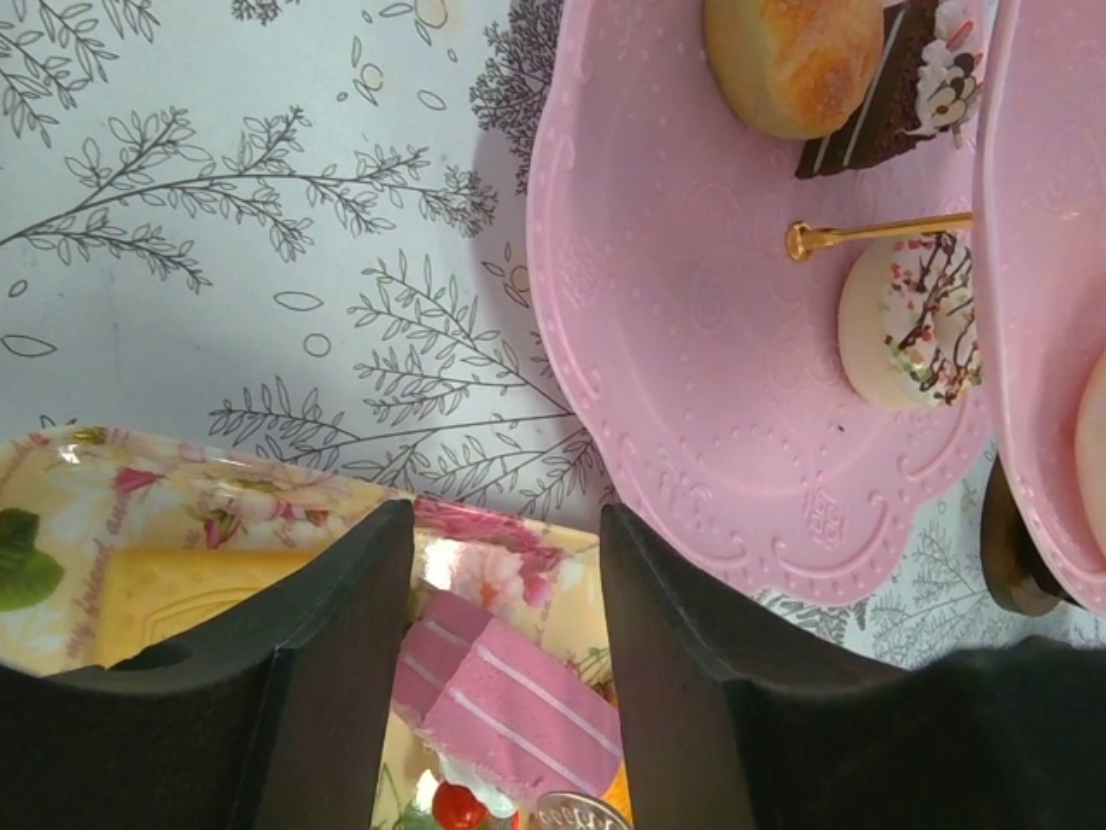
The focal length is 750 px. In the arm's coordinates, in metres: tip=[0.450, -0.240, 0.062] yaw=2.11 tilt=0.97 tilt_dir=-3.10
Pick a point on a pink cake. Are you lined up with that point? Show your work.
Pink cake: pixel (491, 701)
Where the gripper would land if it went straight down: (394, 484)
Gap right in the picture ≈ 0.009 m
Gap up in the picture ≈ -0.049 m
Picture right, in the arm's axes = (cos(yaw), sin(yaw)) = (cos(2.11), sin(2.11)) = (-0.513, 0.858)
Picture up, in the arm's axes = (-sin(yaw), cos(yaw)) = (-0.858, -0.513)
Move = gap right × picture right + gap up × picture up = 0.009 × (-0.513, 0.858) + (-0.049) × (-0.858, -0.513) = (0.037, 0.033) m
Goal = tip + move = (0.450, -0.240) + (0.037, 0.033) = (0.487, -0.207) m
Distance to move = √(0.037² + 0.033²) = 0.050 m
Lined up (within 0.02 m)? 0.050 ≥ 0.02, so no
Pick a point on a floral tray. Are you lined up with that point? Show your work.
Floral tray: pixel (114, 488)
Where the gripper would land if it went straight down: (394, 484)
Gap right in the picture ≈ -0.065 m
Gap up in the picture ≈ 0.005 m
Picture right, in the arm's axes = (cos(yaw), sin(yaw)) = (cos(2.11), sin(2.11)) = (-0.513, 0.858)
Picture up, in the arm's axes = (-sin(yaw), cos(yaw)) = (-0.858, -0.513)
Move = gap right × picture right + gap up × picture up = -0.065 × (-0.513, 0.858) + 0.005 × (-0.858, -0.513) = (0.029, -0.058) m
Goal = tip + move = (0.450, -0.240) + (0.029, -0.058) = (0.479, -0.298) m
Distance to move = √(0.029² + (-0.058)²) = 0.065 m
Lined up (within 0.02 m)? 0.065 ≥ 0.02, so no
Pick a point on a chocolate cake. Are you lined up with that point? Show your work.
Chocolate cake: pixel (925, 56)
Where the gripper would land if it went straight down: (394, 484)
Gap right in the picture ≈ 0.177 m
Gap up in the picture ≈ 0.136 m
Picture right, in the arm's axes = (cos(yaw), sin(yaw)) = (cos(2.11), sin(2.11)) = (-0.513, 0.858)
Picture up, in the arm's axes = (-sin(yaw), cos(yaw)) = (-0.858, -0.513)
Move = gap right × picture right + gap up × picture up = 0.177 × (-0.513, 0.858) + 0.136 × (-0.858, -0.513) = (-0.207, 0.082) m
Goal = tip + move = (0.450, -0.240) + (-0.207, 0.082) = (0.243, -0.158) m
Distance to move = √((-0.207)² + 0.082²) = 0.223 m
Lined up (within 0.02 m)? 0.223 ≥ 0.02, so no
